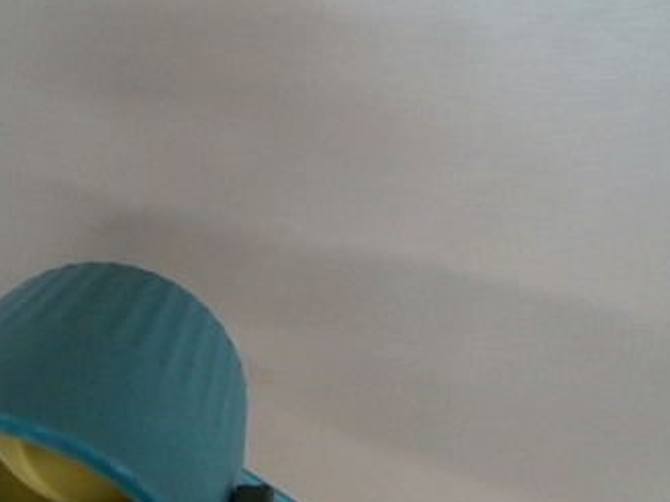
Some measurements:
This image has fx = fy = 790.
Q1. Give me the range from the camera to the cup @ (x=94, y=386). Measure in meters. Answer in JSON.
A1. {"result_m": 0.124}

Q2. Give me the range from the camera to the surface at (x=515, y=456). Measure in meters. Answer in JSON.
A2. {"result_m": 0.316}

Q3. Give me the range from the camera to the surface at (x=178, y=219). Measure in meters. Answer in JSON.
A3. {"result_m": 0.292}

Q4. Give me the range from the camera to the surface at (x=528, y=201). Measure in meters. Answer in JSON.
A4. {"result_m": 0.284}

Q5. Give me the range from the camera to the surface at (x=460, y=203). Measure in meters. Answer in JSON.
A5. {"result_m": 0.285}

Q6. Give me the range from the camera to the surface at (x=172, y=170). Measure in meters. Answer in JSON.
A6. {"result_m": 0.286}

